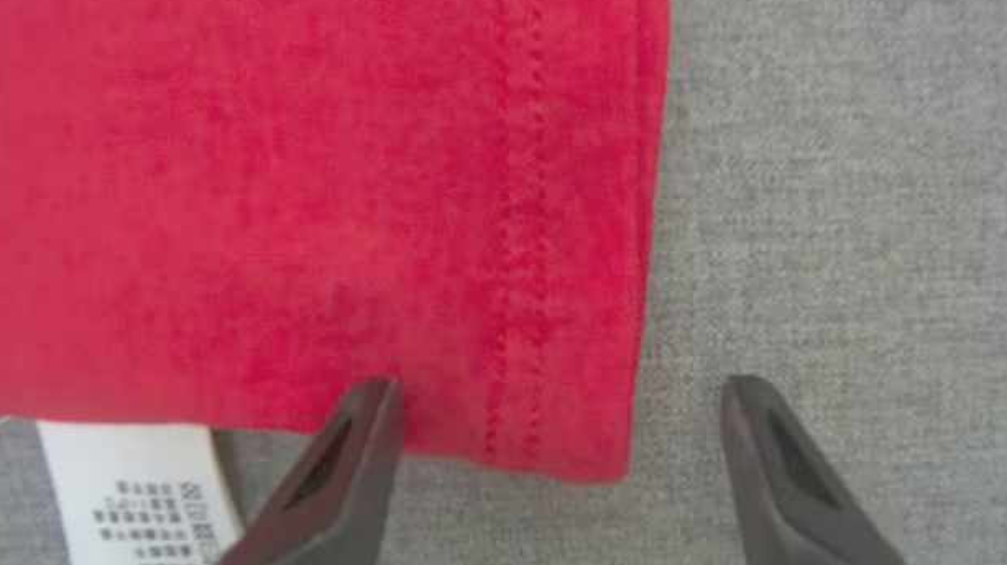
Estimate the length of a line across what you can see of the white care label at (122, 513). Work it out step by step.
Physical size ≈ 2.4 cm
Edge pixels: (61, 527), (231, 489)
Size in pixels = √((231 − 61)² + (527 − 489)²) = 174 px
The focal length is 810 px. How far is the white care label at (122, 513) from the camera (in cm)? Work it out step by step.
Depth = focal length × physical size / size in pixels = 810 × 2.4 / 174 = 11.2 cm
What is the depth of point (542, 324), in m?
0.105
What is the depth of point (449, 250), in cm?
10.4
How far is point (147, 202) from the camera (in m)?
0.102
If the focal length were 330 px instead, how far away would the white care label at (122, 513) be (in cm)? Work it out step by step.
Depth = focal length × physical size / size in pixels = 330 × 2.4 / 174 = 4.6 cm
